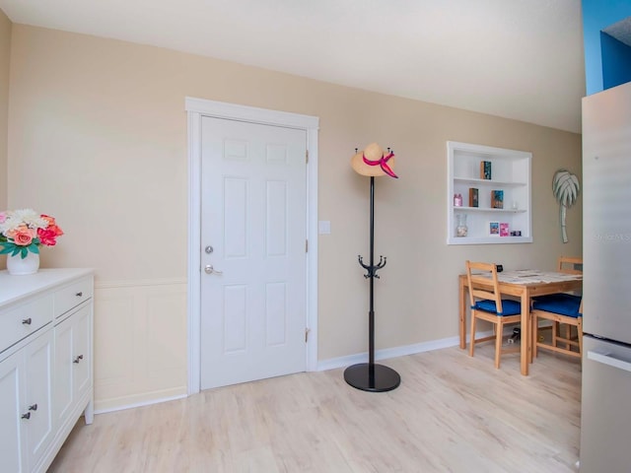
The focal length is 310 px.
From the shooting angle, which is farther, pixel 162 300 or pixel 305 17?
pixel 162 300

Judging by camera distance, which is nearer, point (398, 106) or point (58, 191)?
point (58, 191)

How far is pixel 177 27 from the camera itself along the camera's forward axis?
194 centimetres

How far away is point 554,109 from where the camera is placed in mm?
3262

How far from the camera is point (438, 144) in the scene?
3.13 m

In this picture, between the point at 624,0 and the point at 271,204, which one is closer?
the point at 624,0

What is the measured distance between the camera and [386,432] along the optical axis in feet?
6.04

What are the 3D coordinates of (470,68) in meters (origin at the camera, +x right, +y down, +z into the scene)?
(1.22, -1.32, 2.43)

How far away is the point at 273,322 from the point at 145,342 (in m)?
0.92

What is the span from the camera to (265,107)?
2.44 meters

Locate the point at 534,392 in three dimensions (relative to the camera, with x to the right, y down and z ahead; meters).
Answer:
(1.62, 1.16, 2.29)

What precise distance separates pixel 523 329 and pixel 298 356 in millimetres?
1913

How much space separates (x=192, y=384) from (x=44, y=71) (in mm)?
2278

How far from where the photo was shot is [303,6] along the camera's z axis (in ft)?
5.74

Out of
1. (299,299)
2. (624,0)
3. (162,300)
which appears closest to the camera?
(624,0)

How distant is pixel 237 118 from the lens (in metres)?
2.36

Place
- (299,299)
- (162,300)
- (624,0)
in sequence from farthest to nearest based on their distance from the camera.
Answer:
1. (299,299)
2. (162,300)
3. (624,0)

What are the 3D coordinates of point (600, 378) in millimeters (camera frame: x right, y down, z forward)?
(1237, 618, 1340)

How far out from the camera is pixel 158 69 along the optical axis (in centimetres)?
215

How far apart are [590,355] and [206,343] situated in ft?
7.39

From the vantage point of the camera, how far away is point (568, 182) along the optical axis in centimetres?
391

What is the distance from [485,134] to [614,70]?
1994mm

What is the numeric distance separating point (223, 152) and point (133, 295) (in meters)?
1.19
